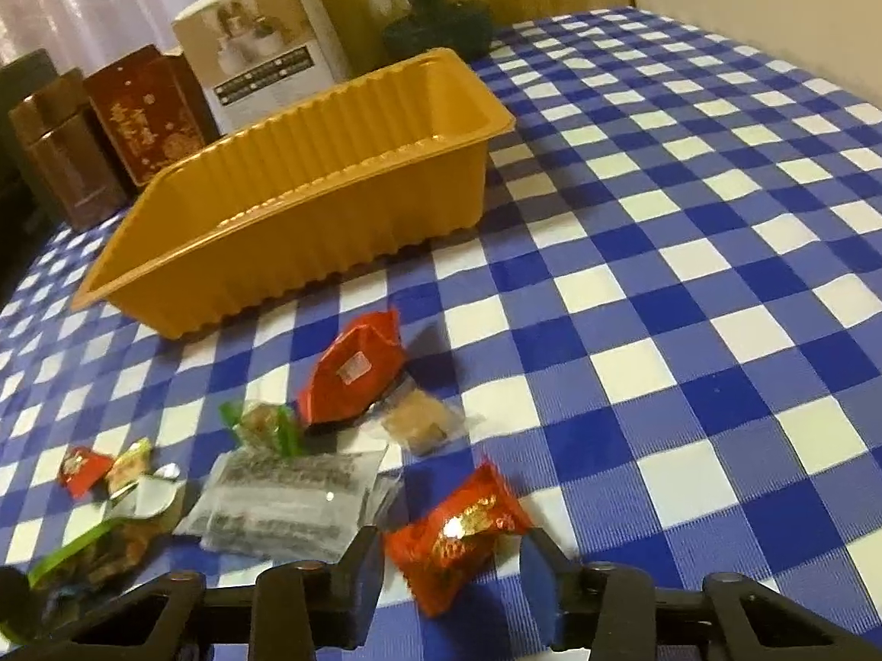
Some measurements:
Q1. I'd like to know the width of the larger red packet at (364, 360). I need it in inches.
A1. 1.2 inches

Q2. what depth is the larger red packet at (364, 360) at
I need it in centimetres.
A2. 22.9 centimetres

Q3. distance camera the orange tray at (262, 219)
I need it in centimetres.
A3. 27.6 centimetres

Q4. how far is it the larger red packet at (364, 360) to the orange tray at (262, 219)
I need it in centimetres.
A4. 11.1 centimetres

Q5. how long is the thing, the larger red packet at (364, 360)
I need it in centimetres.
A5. 5.6 centimetres

